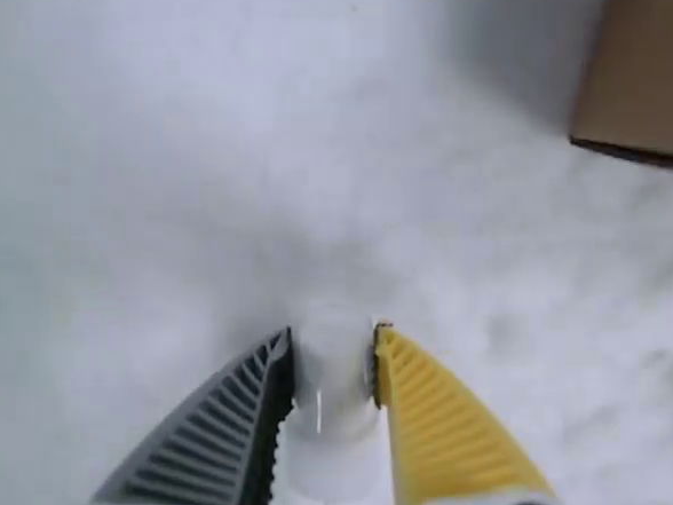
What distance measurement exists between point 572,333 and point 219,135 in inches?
4.47

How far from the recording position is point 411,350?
0.383ft

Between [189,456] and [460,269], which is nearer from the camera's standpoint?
[189,456]

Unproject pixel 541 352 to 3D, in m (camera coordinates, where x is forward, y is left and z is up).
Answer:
(0.149, -0.060, -0.029)

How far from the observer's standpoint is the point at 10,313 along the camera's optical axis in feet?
0.501

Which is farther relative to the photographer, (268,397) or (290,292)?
(290,292)

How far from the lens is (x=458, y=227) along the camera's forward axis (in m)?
0.141

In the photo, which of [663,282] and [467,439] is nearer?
[467,439]

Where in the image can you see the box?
(649,76)

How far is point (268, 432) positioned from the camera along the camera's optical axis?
0.099m

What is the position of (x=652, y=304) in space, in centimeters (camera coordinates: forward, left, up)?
(14.6, -9.0, -1.5)

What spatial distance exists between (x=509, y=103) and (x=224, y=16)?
0.246ft

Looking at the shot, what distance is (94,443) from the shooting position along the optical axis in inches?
6.41

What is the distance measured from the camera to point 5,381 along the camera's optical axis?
0.159 m

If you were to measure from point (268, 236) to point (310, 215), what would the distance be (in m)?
0.013

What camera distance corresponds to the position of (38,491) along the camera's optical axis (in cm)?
16.9

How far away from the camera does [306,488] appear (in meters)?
0.138

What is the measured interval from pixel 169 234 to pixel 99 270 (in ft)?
0.078
